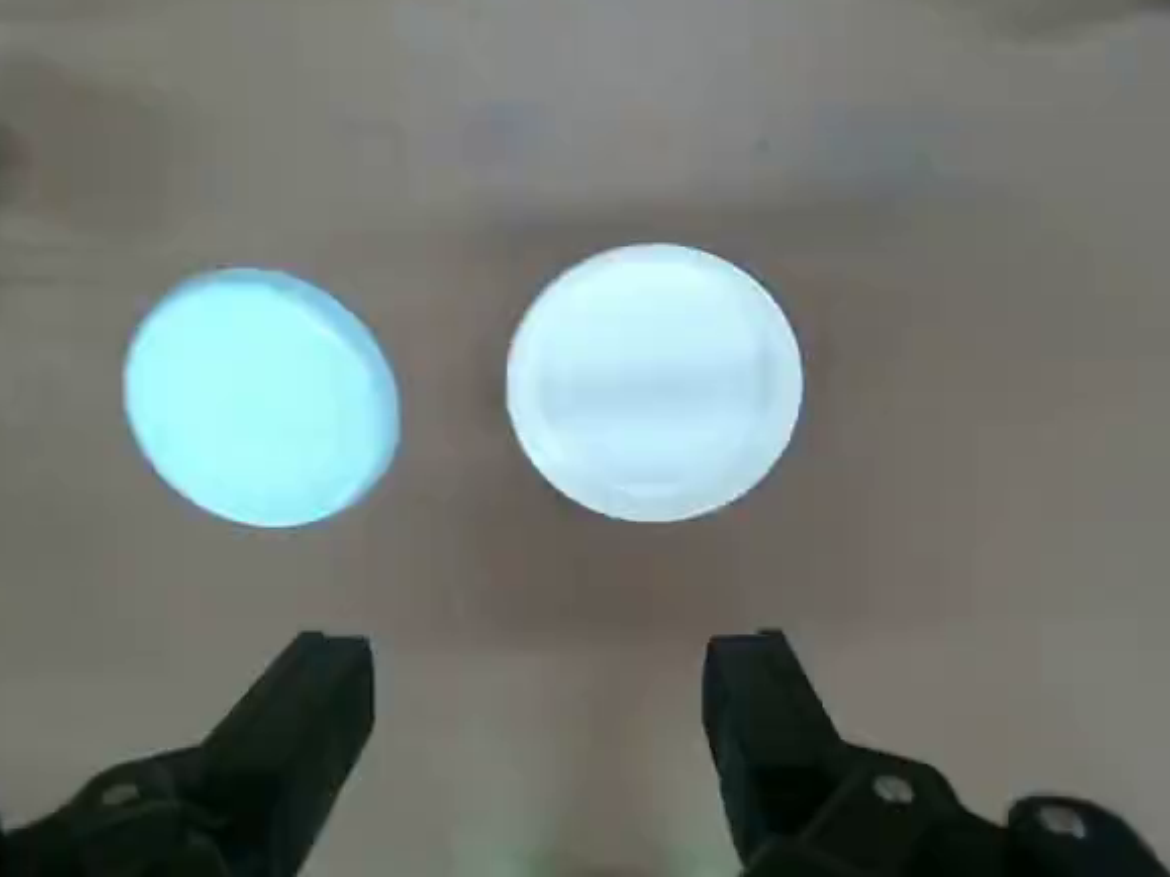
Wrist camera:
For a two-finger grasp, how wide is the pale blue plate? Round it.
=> Maybe 18 centimetres.
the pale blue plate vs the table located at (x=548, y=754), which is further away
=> The more distant is the table.
